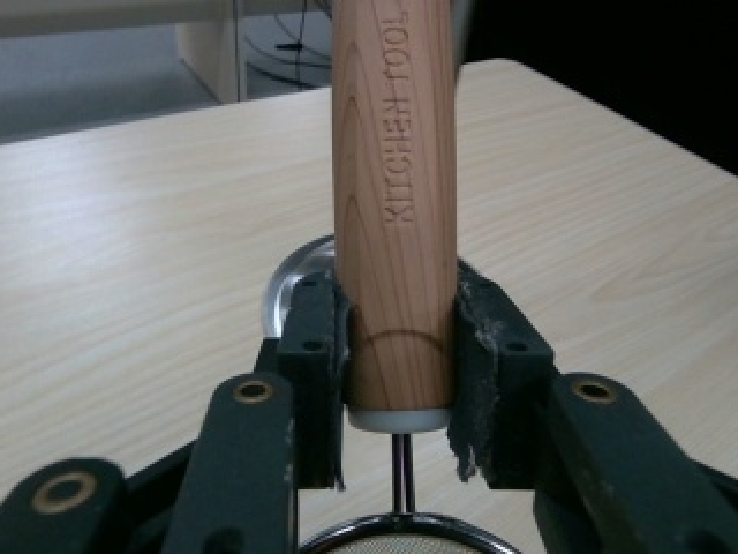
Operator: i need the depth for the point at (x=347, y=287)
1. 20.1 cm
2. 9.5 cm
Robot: 2.
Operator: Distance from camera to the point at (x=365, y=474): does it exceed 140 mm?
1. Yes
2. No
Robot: 1.
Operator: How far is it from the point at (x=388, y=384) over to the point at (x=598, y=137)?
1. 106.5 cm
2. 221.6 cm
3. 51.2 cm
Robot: 3.
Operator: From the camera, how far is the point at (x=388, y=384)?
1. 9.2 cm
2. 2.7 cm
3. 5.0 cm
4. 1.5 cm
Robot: 1.
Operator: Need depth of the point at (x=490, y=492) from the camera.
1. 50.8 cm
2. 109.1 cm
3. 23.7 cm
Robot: 3.
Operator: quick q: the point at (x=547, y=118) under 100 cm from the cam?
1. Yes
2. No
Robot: 1.
